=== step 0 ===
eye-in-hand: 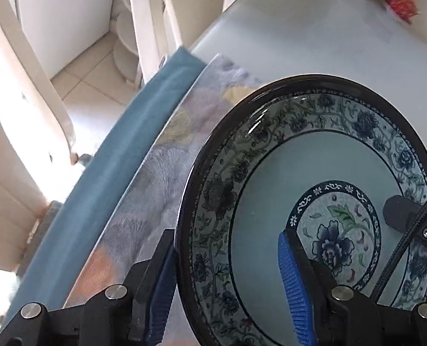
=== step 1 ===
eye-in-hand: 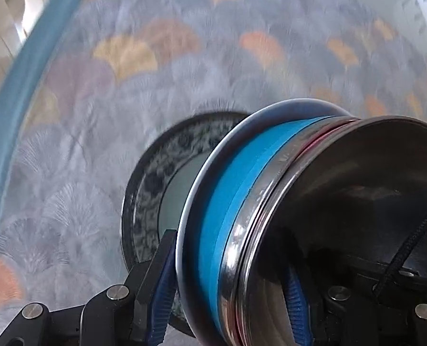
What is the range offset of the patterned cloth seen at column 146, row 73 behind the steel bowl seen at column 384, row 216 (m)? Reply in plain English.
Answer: The front-to-back separation from the steel bowl seen at column 384, row 216 back to the patterned cloth seen at column 146, row 73 is 0.102 metres.
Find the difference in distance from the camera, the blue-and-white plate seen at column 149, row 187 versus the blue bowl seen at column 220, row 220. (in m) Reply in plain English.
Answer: Relative to the camera, the blue-and-white plate seen at column 149, row 187 is deeper than the blue bowl seen at column 220, row 220 by 0.093 metres.
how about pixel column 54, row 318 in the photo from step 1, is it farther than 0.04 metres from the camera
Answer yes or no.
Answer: Yes.
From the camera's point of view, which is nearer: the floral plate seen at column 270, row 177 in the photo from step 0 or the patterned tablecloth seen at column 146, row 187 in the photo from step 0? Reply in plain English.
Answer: Of the patterned tablecloth seen at column 146, row 187 in the photo from step 0 and the floral plate seen at column 270, row 177 in the photo from step 0, the one nearer the lens is the floral plate.
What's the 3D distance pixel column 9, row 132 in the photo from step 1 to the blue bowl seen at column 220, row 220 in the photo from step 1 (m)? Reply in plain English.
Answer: Measured point to point, pixel column 9, row 132 in the photo from step 1 and the blue bowl seen at column 220, row 220 in the photo from step 1 are 0.176 metres apart.
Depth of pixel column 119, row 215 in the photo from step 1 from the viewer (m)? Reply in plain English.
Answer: Pixel column 119, row 215 in the photo from step 1 has a depth from the camera of 0.201 metres.
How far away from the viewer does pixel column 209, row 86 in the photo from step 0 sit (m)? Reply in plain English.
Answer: Seen from the camera, pixel column 209, row 86 in the photo from step 0 lies at a depth of 0.265 metres.
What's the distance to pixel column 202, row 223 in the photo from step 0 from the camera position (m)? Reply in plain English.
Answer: The picture puts pixel column 202, row 223 in the photo from step 0 at a depth of 0.121 metres.
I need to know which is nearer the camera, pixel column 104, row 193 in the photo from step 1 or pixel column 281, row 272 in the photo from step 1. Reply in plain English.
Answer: For pixel column 104, row 193 in the photo from step 1 versus pixel column 281, row 272 in the photo from step 1, closer to the camera is pixel column 281, row 272 in the photo from step 1.
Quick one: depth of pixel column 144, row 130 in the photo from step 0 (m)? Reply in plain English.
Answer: Looking through the camera, pixel column 144, row 130 in the photo from step 0 is about 0.226 metres away.
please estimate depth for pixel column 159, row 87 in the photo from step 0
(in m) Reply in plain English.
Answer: Measured from the camera, pixel column 159, row 87 in the photo from step 0 is 0.246 metres away.
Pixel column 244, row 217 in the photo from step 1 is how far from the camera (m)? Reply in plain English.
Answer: Relative to the camera, pixel column 244, row 217 in the photo from step 1 sits at a depth of 0.089 metres.
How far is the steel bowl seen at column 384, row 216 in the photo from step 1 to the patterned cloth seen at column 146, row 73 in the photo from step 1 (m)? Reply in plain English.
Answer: The segment joining the steel bowl seen at column 384, row 216 in the photo from step 1 and the patterned cloth seen at column 146, row 73 in the photo from step 1 has a length of 0.204 metres.
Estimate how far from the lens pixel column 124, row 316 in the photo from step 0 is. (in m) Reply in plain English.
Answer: The distance between the lens and pixel column 124, row 316 in the photo from step 0 is 0.073 metres.
